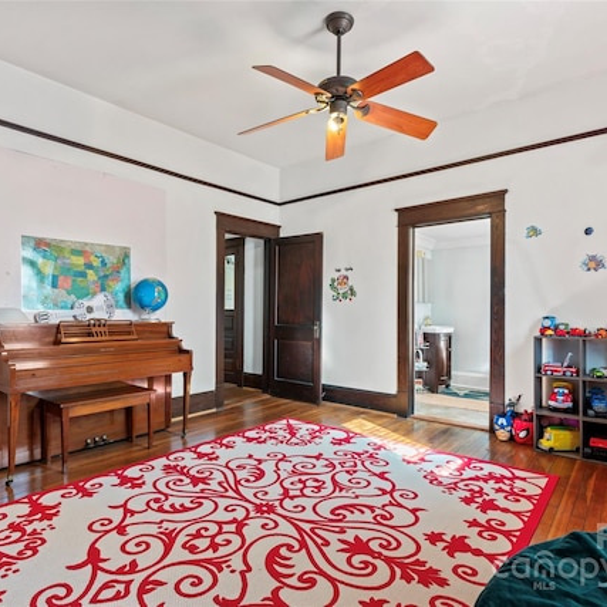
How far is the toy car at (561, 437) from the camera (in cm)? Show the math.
Edge pixels: (537, 441), (579, 442)
True span ≈ 35.7 cm
Span in pixels = √((579 - 537)² + (442 - 441)²) = 42 px
Focal length ≈ 430 px
Depth = focal length × true span / span in pixels = 430 × 35.7 / 42 = 365.5 cm
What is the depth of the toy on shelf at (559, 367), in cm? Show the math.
Edge pixels: (540, 368), (577, 368)
True span ≈ 32.4 cm
Span in pixels = 577 - 540 = 37 px
Depth = focal length × true span / span in pixels = 430 × 32.4 / 37 = 376.5 cm
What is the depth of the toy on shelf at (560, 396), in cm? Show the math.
Edge pixels: (560, 381), (560, 410)
True span ≈ 25.4 cm
Span in pixels = 410 - 381 = 29 px
Depth = focal length × true span / span in pixels = 430 × 25.4 / 29 = 376.6 cm
